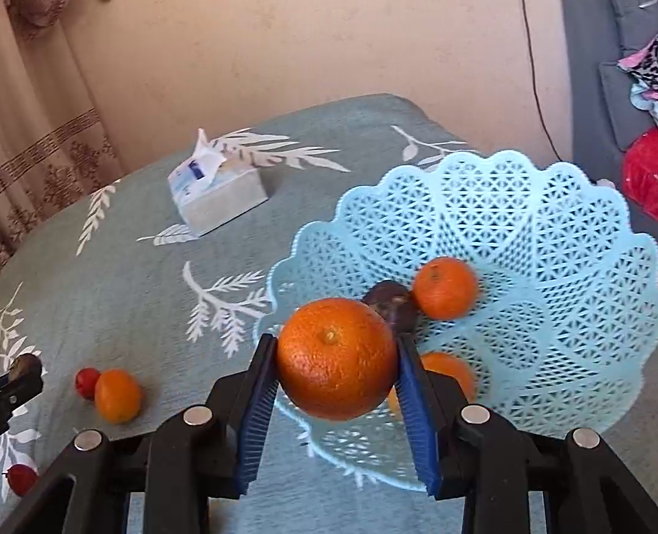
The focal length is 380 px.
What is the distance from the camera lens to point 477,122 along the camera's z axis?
1221 millimetres

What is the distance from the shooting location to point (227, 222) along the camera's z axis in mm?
397

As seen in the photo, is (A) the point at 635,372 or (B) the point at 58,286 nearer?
(A) the point at 635,372

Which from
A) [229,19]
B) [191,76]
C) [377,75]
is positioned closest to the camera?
[229,19]

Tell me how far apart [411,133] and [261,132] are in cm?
23.6

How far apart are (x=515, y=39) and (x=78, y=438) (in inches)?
58.33

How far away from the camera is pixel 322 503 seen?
0.531 ft

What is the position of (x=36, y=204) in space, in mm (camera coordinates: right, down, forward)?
(-690, -138, 677)

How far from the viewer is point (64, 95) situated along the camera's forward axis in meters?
0.88

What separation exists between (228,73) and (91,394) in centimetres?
106.3

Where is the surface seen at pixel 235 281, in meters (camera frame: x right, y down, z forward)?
(-0.081, 0.013, 0.317)

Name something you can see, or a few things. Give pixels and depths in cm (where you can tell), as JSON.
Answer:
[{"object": "light blue lattice basket", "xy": [550, 230], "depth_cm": 21.0}, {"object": "dark fruit", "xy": [391, 309]}]

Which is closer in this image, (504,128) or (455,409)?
(455,409)

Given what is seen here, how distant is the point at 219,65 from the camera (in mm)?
1009

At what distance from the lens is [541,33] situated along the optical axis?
102.5 centimetres

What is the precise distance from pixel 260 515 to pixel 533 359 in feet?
0.55

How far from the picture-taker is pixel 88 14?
814 mm

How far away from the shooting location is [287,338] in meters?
0.11
